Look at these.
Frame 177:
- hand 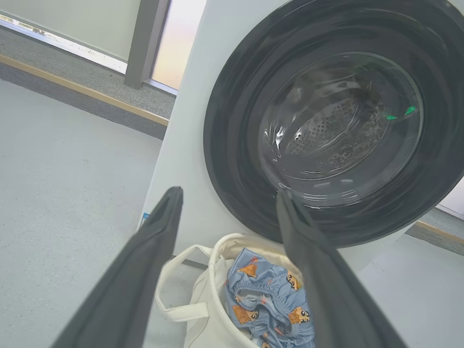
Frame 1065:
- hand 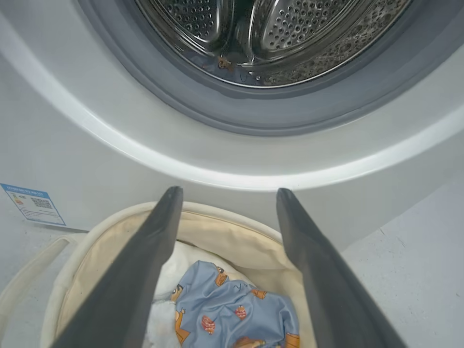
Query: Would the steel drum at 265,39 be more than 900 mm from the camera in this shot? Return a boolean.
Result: false
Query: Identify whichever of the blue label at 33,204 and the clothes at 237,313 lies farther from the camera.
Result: blue label
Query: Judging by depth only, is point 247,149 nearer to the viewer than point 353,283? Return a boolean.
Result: false
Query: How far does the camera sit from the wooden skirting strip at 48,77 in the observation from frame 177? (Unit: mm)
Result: 1050
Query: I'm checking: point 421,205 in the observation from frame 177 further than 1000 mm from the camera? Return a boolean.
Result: false
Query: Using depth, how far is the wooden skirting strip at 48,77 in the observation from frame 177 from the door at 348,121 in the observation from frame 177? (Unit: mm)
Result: 1257
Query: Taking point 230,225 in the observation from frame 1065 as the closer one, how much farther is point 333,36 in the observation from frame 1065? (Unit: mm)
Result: 161
